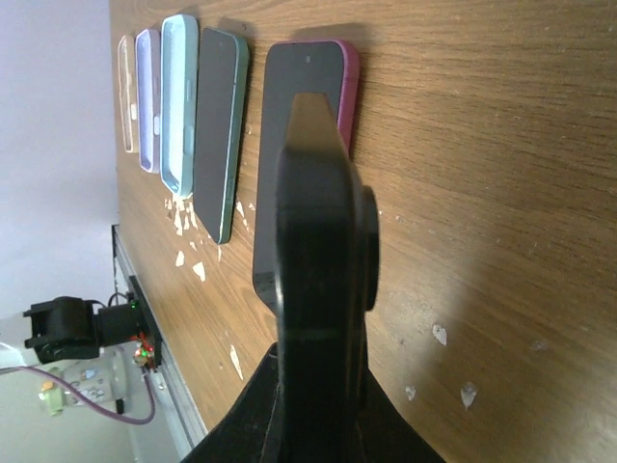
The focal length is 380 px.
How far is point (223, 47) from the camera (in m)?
0.239
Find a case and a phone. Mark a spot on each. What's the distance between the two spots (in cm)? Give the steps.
Case: pixel (148, 39), depth ≈ 40.7 cm
Phone: pixel (224, 50), depth ≈ 23.8 cm
Difference in the image plane ≈ 15.4 cm
Depth difference = 40.7 - 23.8 = 16.9 cm
Distance = sqrt(difference in the image plane^2 + depth difference^2) = sqrt(15.4^2 + 16.9^2) = 22.9 cm
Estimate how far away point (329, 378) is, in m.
0.055
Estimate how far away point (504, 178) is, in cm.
11.0
